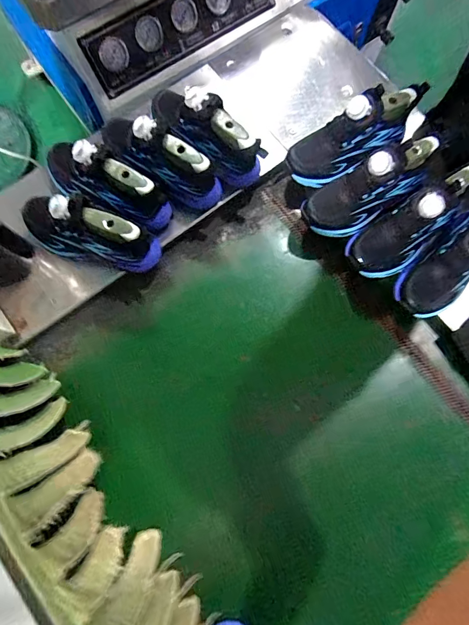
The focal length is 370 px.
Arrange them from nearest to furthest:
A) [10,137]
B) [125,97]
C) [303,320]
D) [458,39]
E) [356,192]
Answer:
[356,192] → [303,320] → [125,97] → [10,137] → [458,39]

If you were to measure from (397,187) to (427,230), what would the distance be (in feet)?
0.263

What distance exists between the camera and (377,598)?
0.519 meters

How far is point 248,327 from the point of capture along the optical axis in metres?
0.613

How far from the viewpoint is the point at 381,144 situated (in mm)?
578

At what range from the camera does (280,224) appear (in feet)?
2.088

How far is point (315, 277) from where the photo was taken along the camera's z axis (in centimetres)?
61.9

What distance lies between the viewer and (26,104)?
144.5 cm

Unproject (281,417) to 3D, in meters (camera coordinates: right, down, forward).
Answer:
(0.074, 0.168, 0.586)

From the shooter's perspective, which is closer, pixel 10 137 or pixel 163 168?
pixel 163 168

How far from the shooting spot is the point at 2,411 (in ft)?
1.365

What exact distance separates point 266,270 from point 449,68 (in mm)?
2230

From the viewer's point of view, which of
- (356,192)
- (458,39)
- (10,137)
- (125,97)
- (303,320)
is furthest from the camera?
(458,39)

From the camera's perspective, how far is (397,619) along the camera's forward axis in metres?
0.503

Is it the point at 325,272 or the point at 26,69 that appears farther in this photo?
the point at 26,69

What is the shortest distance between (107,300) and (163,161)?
0.761ft

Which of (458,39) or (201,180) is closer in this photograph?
(201,180)

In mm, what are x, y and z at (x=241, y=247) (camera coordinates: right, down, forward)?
(12, -112, 627)

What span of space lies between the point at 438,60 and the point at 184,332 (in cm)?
238.8

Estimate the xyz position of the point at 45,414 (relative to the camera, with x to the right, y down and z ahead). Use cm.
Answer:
(-25.2, 13.6, 49.1)

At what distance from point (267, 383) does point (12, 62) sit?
1.664 meters

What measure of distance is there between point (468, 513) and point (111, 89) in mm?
961

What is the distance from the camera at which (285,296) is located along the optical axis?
2.029 ft
